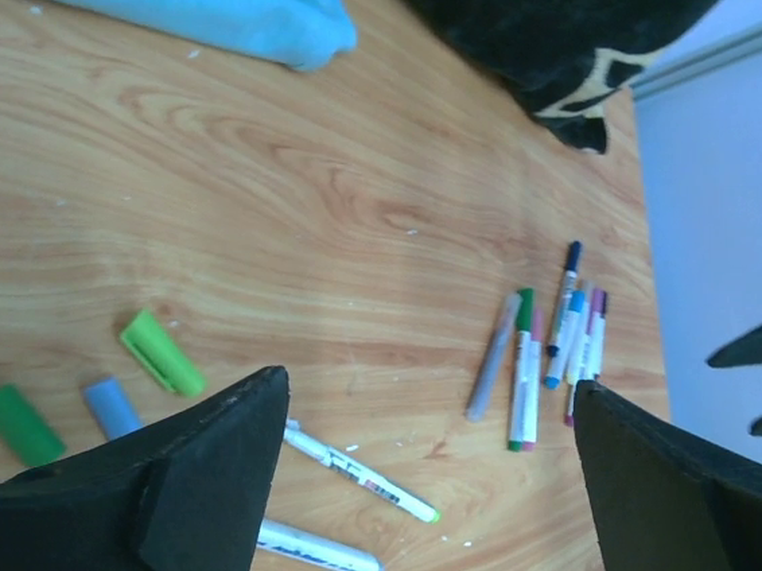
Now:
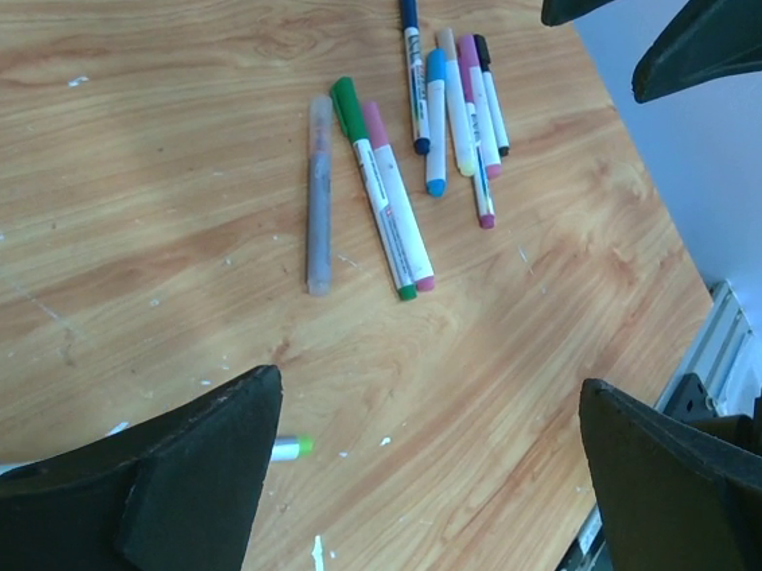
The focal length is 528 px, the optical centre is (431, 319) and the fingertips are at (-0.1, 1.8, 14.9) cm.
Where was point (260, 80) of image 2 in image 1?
[487, 268]
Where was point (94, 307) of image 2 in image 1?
[370, 366]
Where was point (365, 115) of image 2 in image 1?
[533, 316]
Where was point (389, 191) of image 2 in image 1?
[529, 373]
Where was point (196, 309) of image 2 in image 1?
[411, 394]
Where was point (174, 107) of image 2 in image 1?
[444, 265]
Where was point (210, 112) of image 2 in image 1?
[459, 277]
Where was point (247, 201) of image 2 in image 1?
[456, 339]
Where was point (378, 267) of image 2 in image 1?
[504, 419]
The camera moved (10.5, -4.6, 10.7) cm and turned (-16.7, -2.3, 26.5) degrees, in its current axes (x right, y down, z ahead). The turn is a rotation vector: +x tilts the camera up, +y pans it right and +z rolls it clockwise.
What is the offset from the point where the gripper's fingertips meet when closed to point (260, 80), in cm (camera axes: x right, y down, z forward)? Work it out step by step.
Same point in image 1: (487, 268)
Lens distortion: small
Without the rotation = (487, 268) rotated by (16.7, 2.3, -26.5) degrees = (445, 81)
Parallax in x = 445 − 260 = 185 px
Pixels from centre = 445 − 431 = 14 px
Depth = (focal length × move right − pixels from centre × move ahead) / parallax = (528 × 10.5 − 14 × 10.7) / 185 = (5544 − 149.8) / 185 = 5394.2 / 185 = 29.2 cm
Right of the camera ≈ -9.5 cm
Down from the camera ≈ -13.4 cm
From the fingertips = (right, down, depth) − fingertips = (-9.5, -13.4, 29.2) − (-0.1, 1.8, 14.9) = (-9.4, -15.2, 14.3) cm
If I closed now, would that point be between the fingertips? no
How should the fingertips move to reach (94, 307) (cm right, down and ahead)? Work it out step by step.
Same point in image 1: (370, 366)
Lens distortion: small
Without the rotation = (370, 366) rotated by (16.7, 2.3, -26.5) degrees = (382, 234)
Parallax in x = 382 − 94 = 288 px
Pixels from centre = 382 − 431 = -49 px
Depth = (focal length × move right − pixels from centre × move ahead) / parallax = (528 × 10.5 − (-49) × 10.7) / 288 = (5544 − (-524.3)) / 288 = 6068.3 / 288 = 21.1 cm
Right of the camera ≈ -13.7 cm
Down from the camera ≈ -0.5 cm
From the fingertips = (right, down, depth) − fingertips = (-13.7, -0.5, 21.1) − (-0.1, 1.8, 14.9) = (-13.6, -2.3, 6.2) cm
If I closed now, would that point be between the fingertips? no
